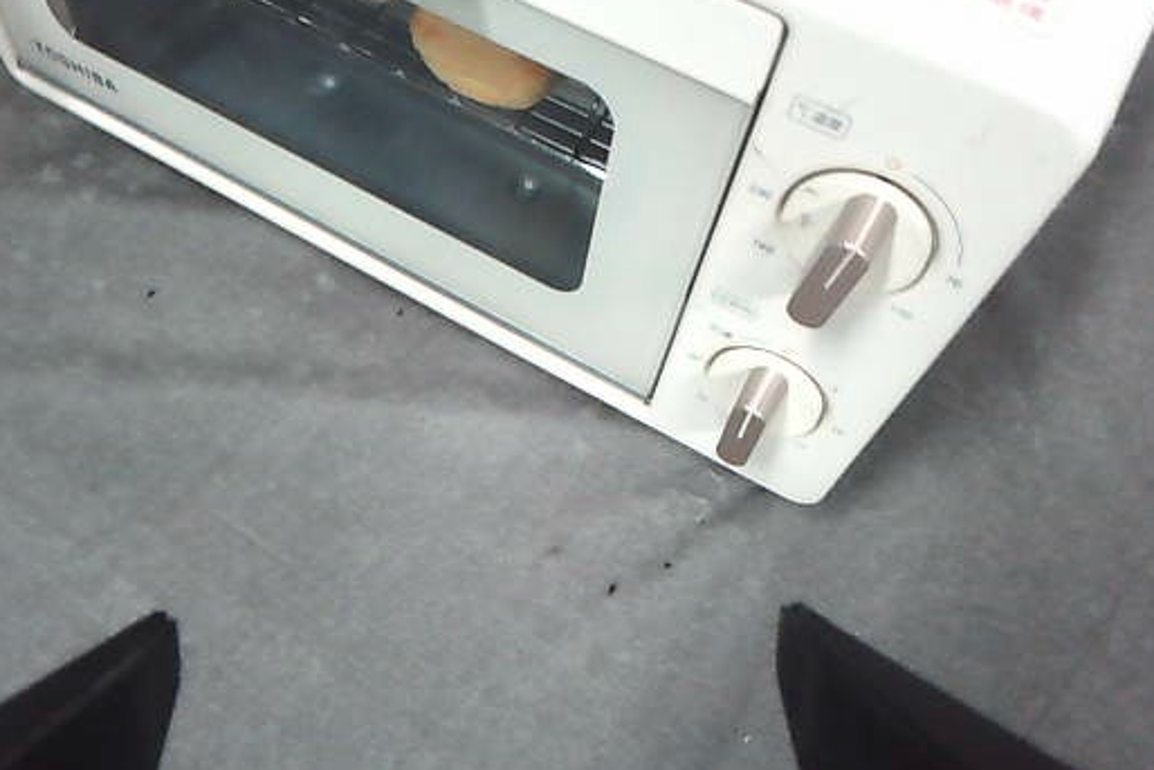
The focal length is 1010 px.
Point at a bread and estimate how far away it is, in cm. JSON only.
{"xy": [479, 63], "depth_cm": 30.4}
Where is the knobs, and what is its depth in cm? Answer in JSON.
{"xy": [838, 257], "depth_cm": 22.6}
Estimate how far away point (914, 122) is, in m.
0.21
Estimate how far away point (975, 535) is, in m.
0.37
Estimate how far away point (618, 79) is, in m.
0.25
